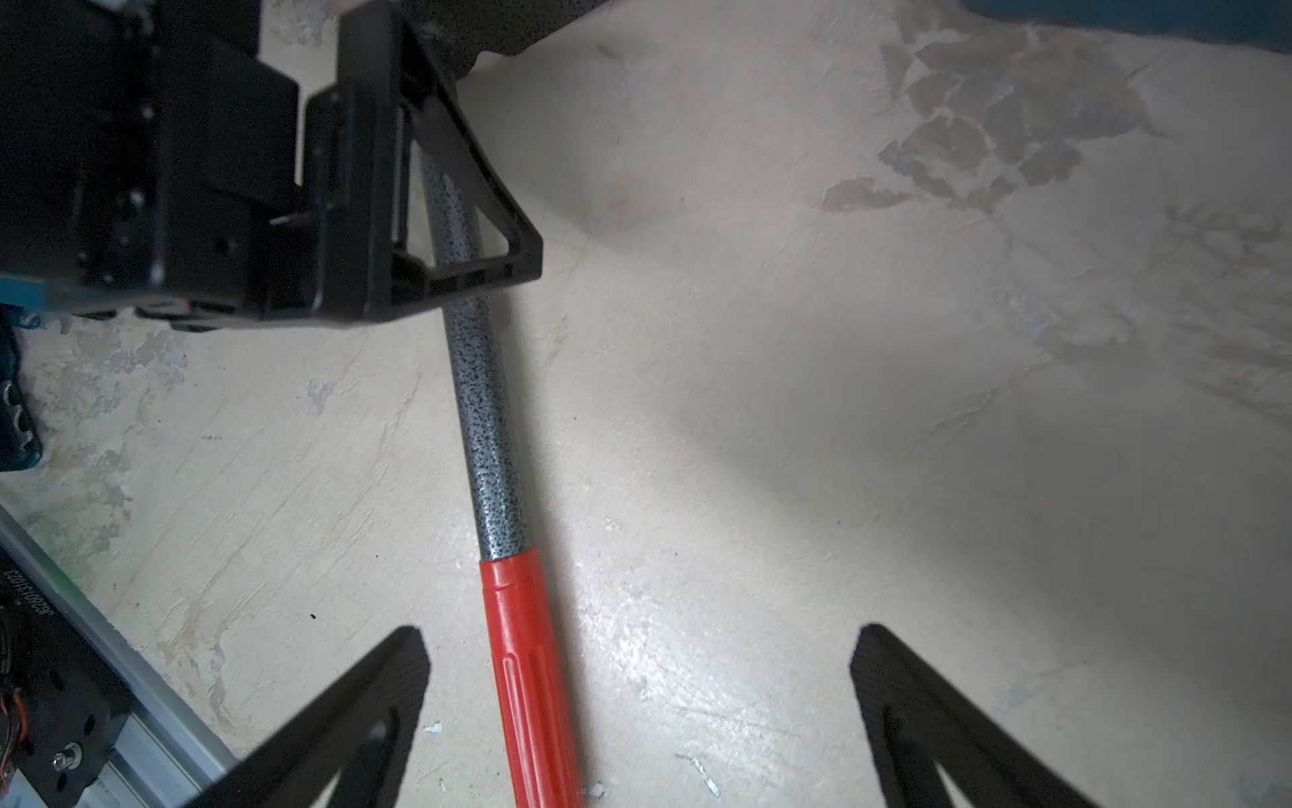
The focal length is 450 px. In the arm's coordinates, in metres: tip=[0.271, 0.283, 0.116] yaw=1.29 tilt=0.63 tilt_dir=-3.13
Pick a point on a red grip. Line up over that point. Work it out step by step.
Red grip: pixel (522, 635)
Where the gripper would land: (691, 559)
Gap right in the picture: about -0.069 m
Gap up in the picture: about -0.028 m
Picture right, in the arm's axes = (cos(yaw), sin(yaw)) = (cos(1.29), sin(1.29)) = (0.277, 0.961)
Picture up, in the arm's axes = (-sin(yaw), cos(yaw)) = (-0.961, 0.277)
Move = gap right * picture right + gap up * picture up = -0.069 * (0.277, 0.961) + (-0.028) * (-0.961, 0.277) = (0.008, -0.074) m
Target = tip + move = (0.271, 0.283) + (0.008, -0.074) = (0.279, 0.209) m
Distance to move = sqrt(0.008^2 + (-0.074)^2) = 0.074 m
Already lined up (within 0.02 m)? 0.074 >= 0.02, so no
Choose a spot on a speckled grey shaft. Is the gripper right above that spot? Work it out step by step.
Speckled grey shaft: pixel (455, 225)
Where the gripper would land: (691, 559)
Gap right in the picture: about -0.104 m
Gap up in the picture: about 0.138 m
Picture right, in the arm's axes = (cos(yaw), sin(yaw)) = (cos(1.29), sin(1.29)) = (0.277, 0.961)
Picture up, in the arm's axes = (-sin(yaw), cos(yaw)) = (-0.961, 0.277)
Move = gap right * picture right + gap up * picture up = -0.104 * (0.277, 0.961) + 0.138 * (-0.961, 0.277) = (-0.161, -0.062) m
Target = tip + move = (0.271, 0.283) + (-0.161, -0.062) = (0.110, 0.221) m
Distance to move = sqrt((-0.161)^2 + (-0.062)^2) = 0.173 m
Lined up (within 0.02 m)? 0.173 >= 0.02, so no
